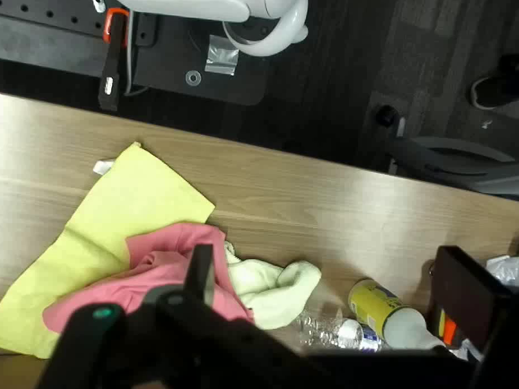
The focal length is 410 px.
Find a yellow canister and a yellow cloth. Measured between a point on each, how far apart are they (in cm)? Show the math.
Yellow canister: pixel (373, 303), depth ~ 67.4 cm
Yellow cloth: pixel (139, 199), depth ~ 58.6 cm
Gap across the image ~ 39.8 cm
Depth gap = 67.4 - 58.6 = 8.8 cm
Straight-line distance = sqrt(gap across the image**2 + depth gap**2) = sqrt(39.8**2 + 8.8**2) = 40.8 cm
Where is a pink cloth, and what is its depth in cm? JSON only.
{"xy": [159, 249], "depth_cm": 59.5}
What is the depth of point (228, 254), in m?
0.63
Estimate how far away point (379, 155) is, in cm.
145.2
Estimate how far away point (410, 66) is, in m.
1.41
